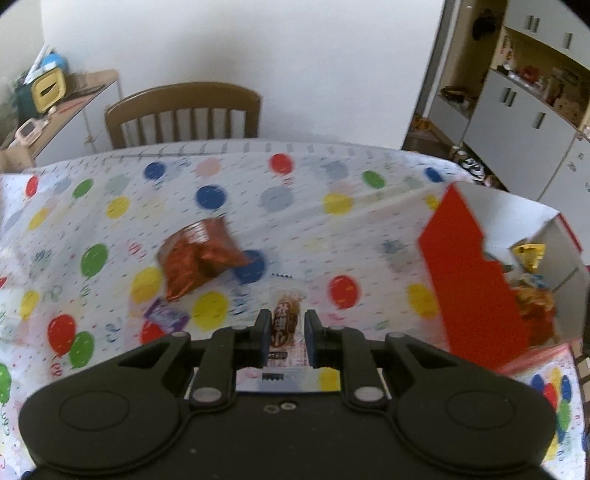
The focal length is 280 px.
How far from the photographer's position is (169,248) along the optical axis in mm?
250

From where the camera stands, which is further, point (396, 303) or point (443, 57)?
point (443, 57)

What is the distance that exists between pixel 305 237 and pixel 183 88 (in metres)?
0.578

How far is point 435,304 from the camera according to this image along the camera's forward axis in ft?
0.950

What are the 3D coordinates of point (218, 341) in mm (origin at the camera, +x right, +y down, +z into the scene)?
(-25, 32, 91)

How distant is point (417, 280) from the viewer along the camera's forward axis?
0.310 metres

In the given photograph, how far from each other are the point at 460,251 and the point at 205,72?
103.5 centimetres

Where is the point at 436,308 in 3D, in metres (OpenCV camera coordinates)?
(0.172, 0.067, 0.286)

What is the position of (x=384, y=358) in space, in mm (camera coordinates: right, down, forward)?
(34, 39, 90)

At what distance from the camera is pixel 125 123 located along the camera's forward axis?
61.4cm

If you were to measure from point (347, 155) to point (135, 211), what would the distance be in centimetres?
36.6

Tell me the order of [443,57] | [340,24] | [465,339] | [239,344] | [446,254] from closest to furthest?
[239,344] → [465,339] → [446,254] → [340,24] → [443,57]

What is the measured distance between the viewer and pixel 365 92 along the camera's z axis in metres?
0.999

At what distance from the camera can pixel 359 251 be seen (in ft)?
1.089

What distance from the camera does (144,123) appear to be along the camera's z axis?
659 millimetres

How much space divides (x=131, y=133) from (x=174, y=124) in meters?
0.137

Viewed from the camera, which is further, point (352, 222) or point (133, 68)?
point (133, 68)

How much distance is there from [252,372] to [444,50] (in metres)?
3.074

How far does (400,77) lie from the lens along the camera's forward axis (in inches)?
37.00

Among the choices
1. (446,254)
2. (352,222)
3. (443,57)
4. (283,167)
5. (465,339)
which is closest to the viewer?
(465,339)

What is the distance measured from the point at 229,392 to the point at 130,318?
0.242 m

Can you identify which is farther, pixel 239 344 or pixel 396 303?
pixel 396 303

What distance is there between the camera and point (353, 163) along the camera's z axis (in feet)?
1.477
